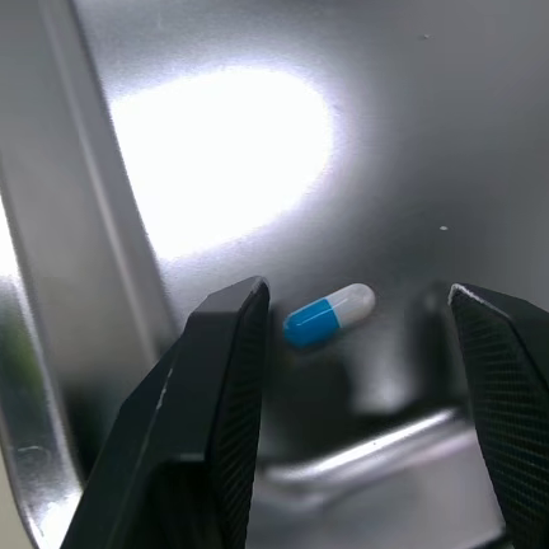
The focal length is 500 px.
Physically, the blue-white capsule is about 0.02 m in length.
